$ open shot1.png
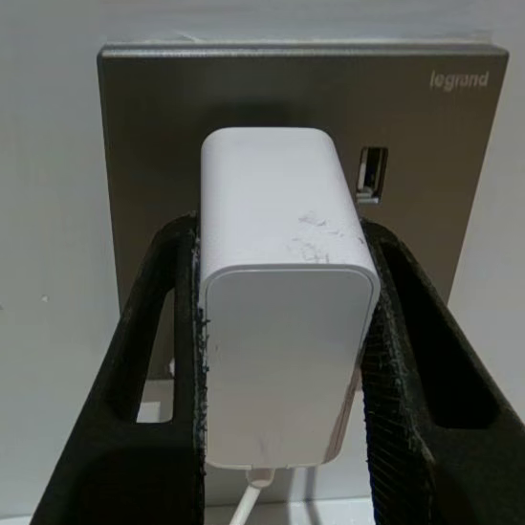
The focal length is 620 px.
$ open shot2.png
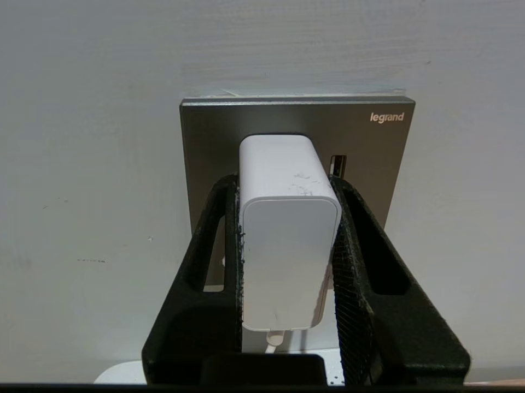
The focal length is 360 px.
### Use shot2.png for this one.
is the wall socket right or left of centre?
right

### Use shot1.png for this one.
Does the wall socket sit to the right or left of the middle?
left

